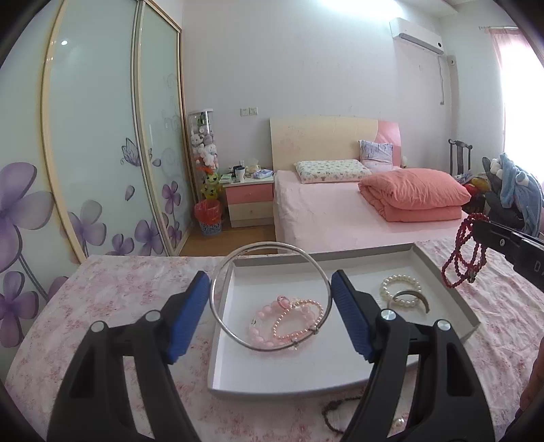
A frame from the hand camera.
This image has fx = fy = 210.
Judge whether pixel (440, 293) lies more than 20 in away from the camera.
No
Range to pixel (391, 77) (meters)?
~1.664 m
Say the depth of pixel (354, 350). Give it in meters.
~0.191 m
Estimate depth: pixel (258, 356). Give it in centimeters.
~19.8 cm
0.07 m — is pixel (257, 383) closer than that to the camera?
No
